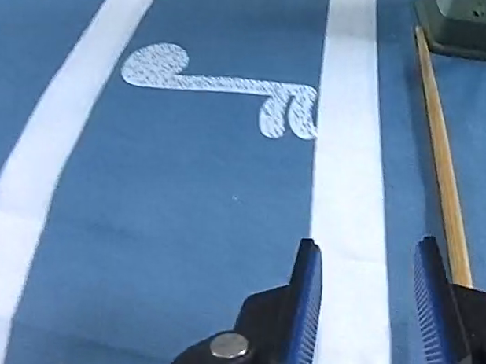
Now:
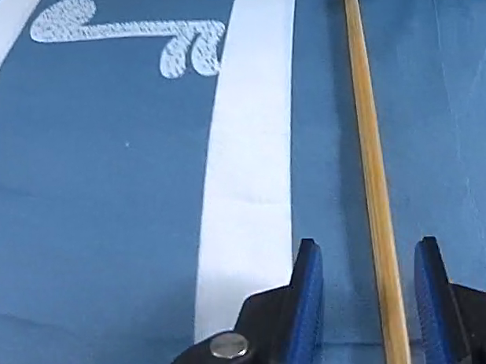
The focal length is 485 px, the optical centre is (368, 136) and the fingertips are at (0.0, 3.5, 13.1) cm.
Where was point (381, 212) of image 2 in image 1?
[462, 273]
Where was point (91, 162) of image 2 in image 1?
[200, 211]
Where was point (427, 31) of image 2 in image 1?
out of view
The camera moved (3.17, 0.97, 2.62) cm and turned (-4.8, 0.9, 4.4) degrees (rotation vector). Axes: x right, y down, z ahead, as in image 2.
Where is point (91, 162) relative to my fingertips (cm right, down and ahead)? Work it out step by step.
In image 1: (200, 211)
Lens distortion: too large to triangulate
Estimated depth ≈ 14.8 cm
Right of the camera ≈ -9.6 cm
Down from the camera ≈ 0.9 cm
Offset = (right, down, depth) - fingertips = (-9.6, 0.9, 14.8) - (0.0, 3.5, 13.1) = (-9.6, -2.6, 1.7) cm
Would closing now pinch that exact spot? no
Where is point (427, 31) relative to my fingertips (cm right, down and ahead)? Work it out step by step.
In image 1: out of view, so can't triangulate
Estimated depth ≈ 21.8 cm
Right of the camera = (x - centre x) × depth / focal length = (427 - 368) × 21.8 / 485 = 2.7 cm
Down from the camera = (y - centre y) × depth / focal length = (31 - 136) × 21.8 / 485 = -4.7 cm
Offset = (right, down, depth) - fingertips = (2.7, -4.7, 21.8) - (0.0, 3.5, 13.1) = (2.7, -8.2, 8.7) cm
Would closing now pinch that exact spot? no
